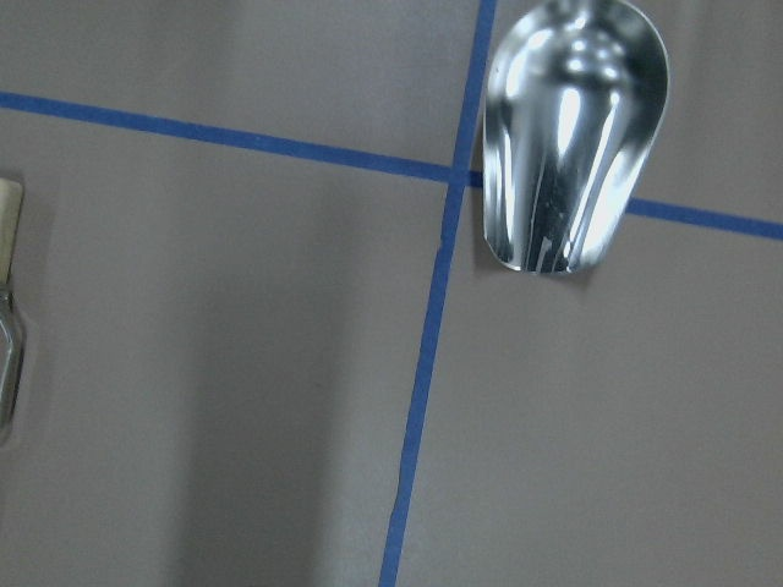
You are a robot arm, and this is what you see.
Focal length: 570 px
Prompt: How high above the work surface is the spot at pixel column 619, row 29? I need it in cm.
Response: 4.7 cm.

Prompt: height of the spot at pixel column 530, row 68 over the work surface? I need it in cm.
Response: 3.6 cm.

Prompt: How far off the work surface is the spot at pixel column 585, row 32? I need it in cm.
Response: 4.3 cm.

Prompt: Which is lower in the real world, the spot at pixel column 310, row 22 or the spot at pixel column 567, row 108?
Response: The spot at pixel column 310, row 22.

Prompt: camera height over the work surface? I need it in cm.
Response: 34.0 cm.

